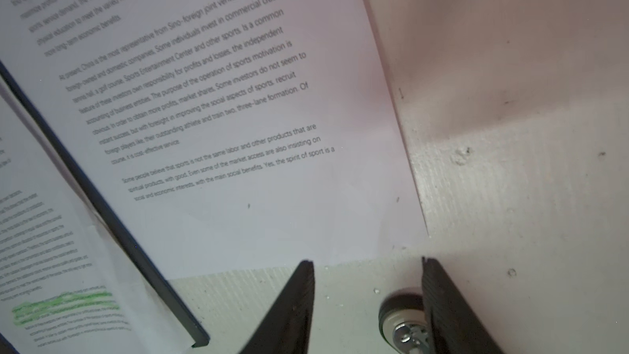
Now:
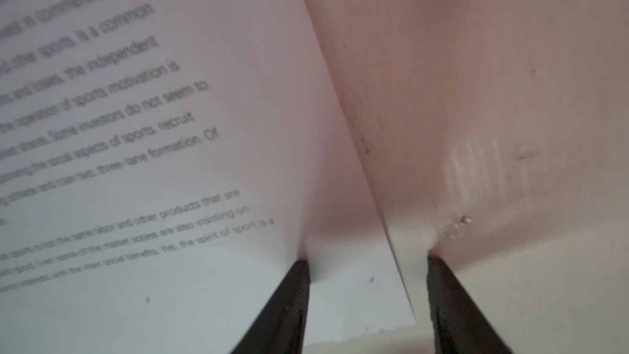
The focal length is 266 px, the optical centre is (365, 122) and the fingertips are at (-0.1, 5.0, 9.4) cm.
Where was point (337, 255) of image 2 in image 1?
[373, 176]
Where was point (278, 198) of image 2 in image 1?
[339, 132]
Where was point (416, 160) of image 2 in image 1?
[432, 104]
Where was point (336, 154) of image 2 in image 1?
[378, 100]
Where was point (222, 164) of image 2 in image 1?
[308, 106]
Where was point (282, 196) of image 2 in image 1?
[341, 131]
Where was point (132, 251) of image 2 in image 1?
[246, 166]
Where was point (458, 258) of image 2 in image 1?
[463, 181]
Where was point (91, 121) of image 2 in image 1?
[240, 77]
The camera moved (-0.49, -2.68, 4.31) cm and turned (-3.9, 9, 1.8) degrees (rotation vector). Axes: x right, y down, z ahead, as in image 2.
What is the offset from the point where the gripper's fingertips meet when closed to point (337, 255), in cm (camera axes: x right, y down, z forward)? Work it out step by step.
Same point in image 1: (373, 176)
Lens distortion: small
With the camera's turn undone = (373, 176) rotated by (3.9, -9, -1.8) degrees = (333, 158)
Parallax in y = 158 − 255 = -97 px
Pixels from centre = 158 − 122 = 36 px
Depth = (focal length × move down − pixels from centre × move ahead) ÷ parallax = (266 × (-2.68) − 36 × 4.31) ÷ (-97) = (-712.88 − 155.16) ÷ (-97) = -868.04 ÷ (-97) = 8.9 cm
Right of the camera ≈ -1.0 cm
Down from the camera ≈ 4.2 cm
From the fingertips = (right, down, depth) − fingertips = (-1.0, 4.2, 8.9) − (-0.1, 5.0, 9.4) = (-0.9, -0.8, -0.5) cm
Is that point where the fingertips would close? yes
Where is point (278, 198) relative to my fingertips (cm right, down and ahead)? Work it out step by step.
Same point in image 1: (339, 132)
Lens distortion: small
With the camera's turn undone = (339, 132) rotated by (3.9, -9, -1.8) degrees = (296, 115)
Parallax in y = 115 − 198 = -83 px
Pixels from centre = 115 − 122 = -7 px
Depth = (focal length × move down − pixels from centre × move ahead) ÷ parallax = (266 × (-2.68) − (-7) × 4.31) ÷ (-83) = (-712.88 − (-30.17)) ÷ (-83) = -682.71 ÷ (-83) = 8.2 cm
Right of the camera ≈ -2.7 cm
Down from the camera ≈ 2.2 cm
From the fingertips = (right, down, depth) − fingertips = (-2.7, 2.2, 8.2) − (-0.1, 5.0, 9.4) = (-2.6, -2.8, -1.2) cm
Is that point where the fingertips would close? no
